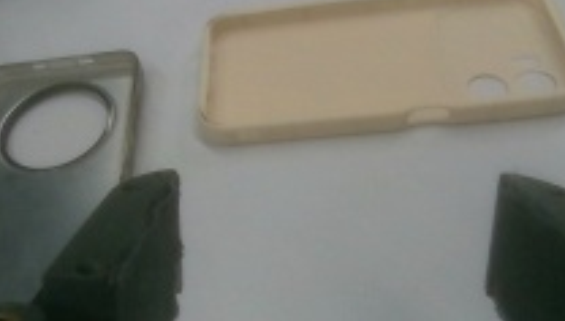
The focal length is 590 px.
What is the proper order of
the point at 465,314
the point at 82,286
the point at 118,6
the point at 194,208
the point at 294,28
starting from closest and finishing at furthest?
the point at 82,286 → the point at 465,314 → the point at 194,208 → the point at 294,28 → the point at 118,6

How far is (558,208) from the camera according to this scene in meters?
0.087

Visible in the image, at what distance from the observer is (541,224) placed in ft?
0.280

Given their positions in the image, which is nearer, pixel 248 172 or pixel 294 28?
pixel 248 172

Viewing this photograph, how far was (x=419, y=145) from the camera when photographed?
0.248 metres

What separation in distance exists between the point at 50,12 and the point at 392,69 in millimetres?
195

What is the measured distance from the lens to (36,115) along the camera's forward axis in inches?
11.09

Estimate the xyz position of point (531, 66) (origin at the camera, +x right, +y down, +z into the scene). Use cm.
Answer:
(11.3, -4.2, 26.8)

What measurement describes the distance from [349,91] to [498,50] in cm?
7.4

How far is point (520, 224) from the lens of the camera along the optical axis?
9.2 cm

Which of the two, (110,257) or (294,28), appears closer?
(110,257)

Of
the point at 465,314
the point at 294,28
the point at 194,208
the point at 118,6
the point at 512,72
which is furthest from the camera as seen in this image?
the point at 118,6

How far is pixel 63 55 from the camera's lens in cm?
30.8

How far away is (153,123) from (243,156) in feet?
0.157

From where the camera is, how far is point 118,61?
30.0cm

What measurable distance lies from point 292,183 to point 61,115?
0.119 m

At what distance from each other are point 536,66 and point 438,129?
5.8 cm

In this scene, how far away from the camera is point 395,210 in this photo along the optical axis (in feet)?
0.751

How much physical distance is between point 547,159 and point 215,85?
0.149 metres

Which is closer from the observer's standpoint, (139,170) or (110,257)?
(110,257)

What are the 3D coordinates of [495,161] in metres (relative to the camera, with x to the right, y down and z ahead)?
(0.086, 0.001, 0.239)

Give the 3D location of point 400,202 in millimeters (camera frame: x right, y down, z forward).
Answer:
(46, 17, 231)

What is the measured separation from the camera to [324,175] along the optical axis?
0.243 m
